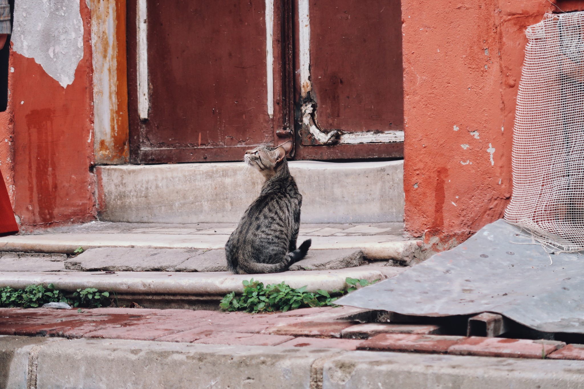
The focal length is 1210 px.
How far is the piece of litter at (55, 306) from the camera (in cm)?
755.1
